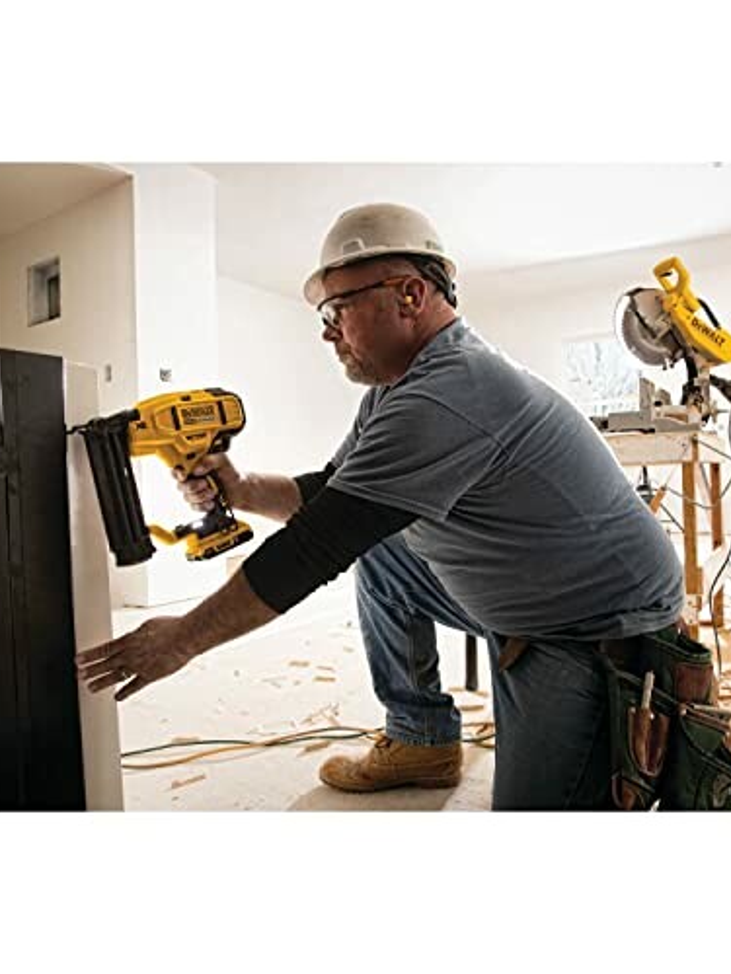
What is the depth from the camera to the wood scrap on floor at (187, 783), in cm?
96.3
